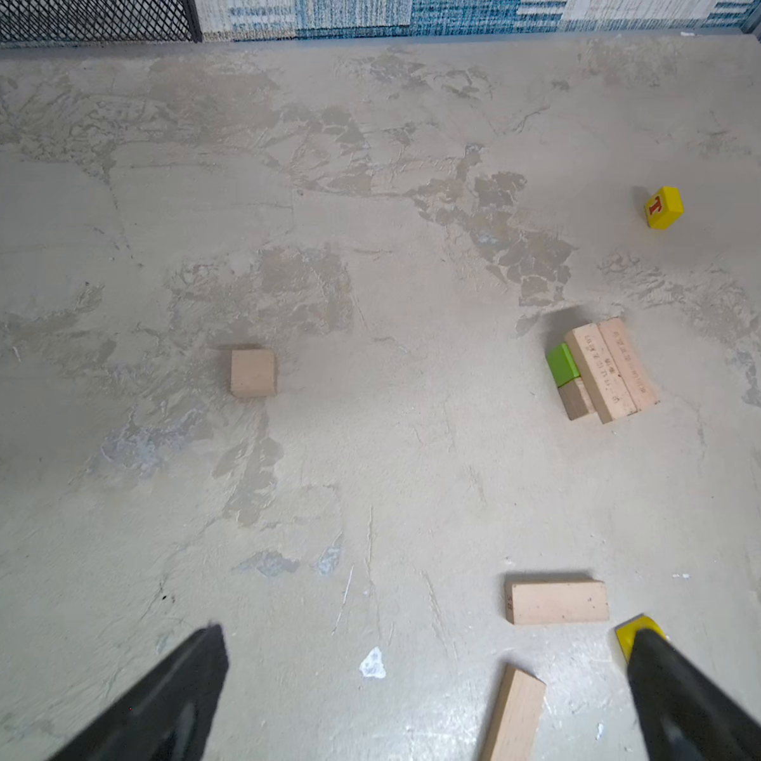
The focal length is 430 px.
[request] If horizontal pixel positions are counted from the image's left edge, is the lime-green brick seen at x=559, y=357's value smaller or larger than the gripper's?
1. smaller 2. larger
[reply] 2
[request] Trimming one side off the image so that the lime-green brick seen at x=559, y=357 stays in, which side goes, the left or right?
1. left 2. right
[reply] 1
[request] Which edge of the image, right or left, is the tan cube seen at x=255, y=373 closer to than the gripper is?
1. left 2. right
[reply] 1
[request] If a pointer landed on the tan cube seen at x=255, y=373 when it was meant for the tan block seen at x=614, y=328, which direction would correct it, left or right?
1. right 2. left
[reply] 1
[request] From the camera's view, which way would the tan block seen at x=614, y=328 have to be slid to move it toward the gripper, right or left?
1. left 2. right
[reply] 1
